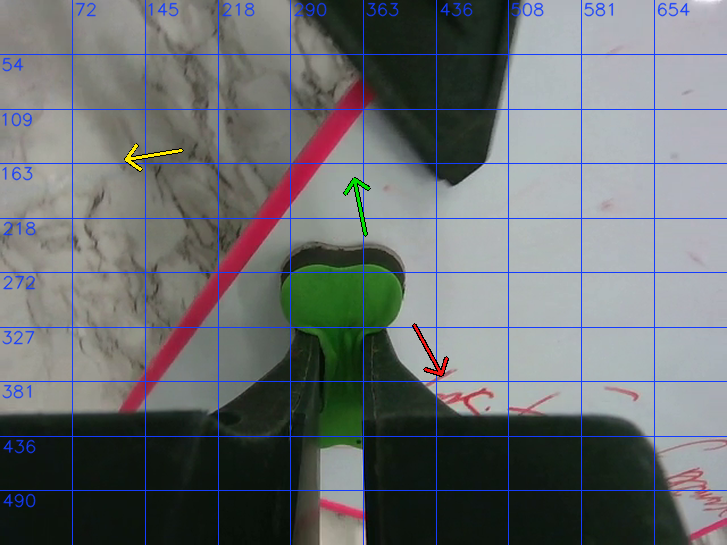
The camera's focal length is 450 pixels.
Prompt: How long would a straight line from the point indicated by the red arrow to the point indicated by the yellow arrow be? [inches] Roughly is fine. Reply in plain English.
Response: Approximately 7 in.

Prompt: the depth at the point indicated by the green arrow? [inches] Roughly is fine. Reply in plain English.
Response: Approximately 5 in.

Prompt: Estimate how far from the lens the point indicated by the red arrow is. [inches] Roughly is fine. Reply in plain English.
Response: 7 in, roughly.

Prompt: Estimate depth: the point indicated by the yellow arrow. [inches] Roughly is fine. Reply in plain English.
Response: That's 8 in.

